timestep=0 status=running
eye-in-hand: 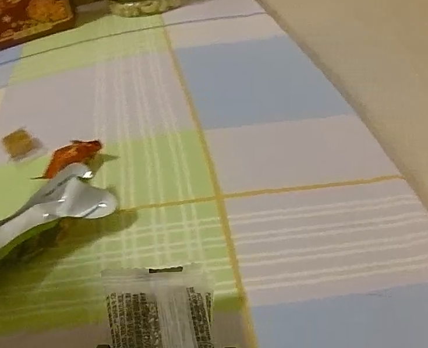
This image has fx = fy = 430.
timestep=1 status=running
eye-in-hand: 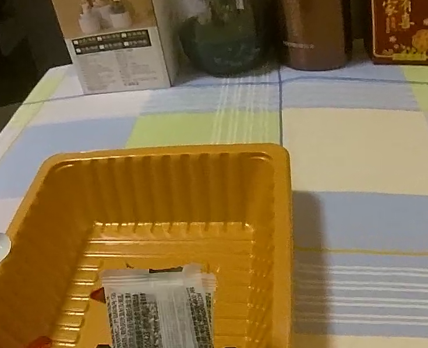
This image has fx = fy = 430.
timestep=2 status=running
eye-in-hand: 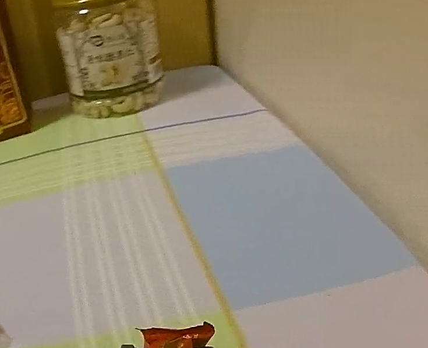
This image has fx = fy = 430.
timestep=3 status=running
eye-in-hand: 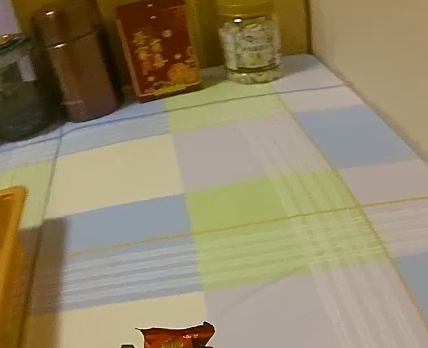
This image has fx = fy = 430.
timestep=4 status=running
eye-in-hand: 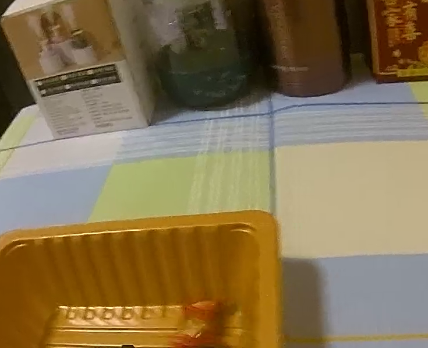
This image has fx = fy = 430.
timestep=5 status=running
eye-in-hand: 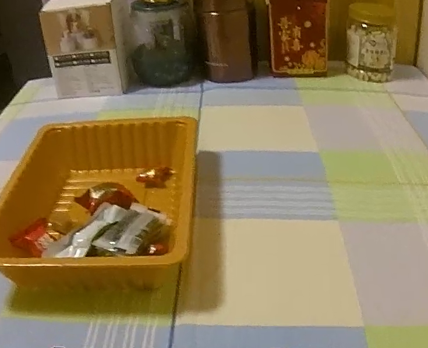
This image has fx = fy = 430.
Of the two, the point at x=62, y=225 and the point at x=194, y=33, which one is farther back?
My answer is the point at x=194, y=33.
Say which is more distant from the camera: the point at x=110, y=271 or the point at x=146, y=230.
The point at x=146, y=230.
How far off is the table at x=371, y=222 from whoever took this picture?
About 471 mm from the camera.
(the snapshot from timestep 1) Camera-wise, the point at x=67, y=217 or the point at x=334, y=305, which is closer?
The point at x=334, y=305.
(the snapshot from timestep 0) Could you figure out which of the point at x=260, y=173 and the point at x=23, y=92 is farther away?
It's the point at x=23, y=92.
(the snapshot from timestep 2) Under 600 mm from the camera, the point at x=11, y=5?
yes
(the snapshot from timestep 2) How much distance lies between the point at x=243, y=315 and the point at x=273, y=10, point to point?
Just about 268 mm.
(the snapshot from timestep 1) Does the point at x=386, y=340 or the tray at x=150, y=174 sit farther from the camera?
Probably the tray at x=150, y=174.
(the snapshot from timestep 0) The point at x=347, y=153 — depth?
Roughly 280 mm from the viewpoint.
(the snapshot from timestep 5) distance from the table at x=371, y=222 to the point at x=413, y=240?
Just about 53 mm.
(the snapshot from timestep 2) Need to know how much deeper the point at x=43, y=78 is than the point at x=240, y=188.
Roughly 175 mm farther from the camera.
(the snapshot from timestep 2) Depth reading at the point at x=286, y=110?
Approximately 389 mm.
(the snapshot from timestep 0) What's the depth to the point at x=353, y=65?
It's about 317 mm away.
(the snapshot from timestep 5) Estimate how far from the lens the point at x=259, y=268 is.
The depth is 423 mm.
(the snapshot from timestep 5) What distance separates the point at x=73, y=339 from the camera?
I'd estimate 357 mm.
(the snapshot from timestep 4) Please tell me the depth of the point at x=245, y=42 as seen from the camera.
Estimated at 499 mm.
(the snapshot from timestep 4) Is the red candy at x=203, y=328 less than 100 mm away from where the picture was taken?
no
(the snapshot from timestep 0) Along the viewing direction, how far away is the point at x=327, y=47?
I'd say 357 mm.
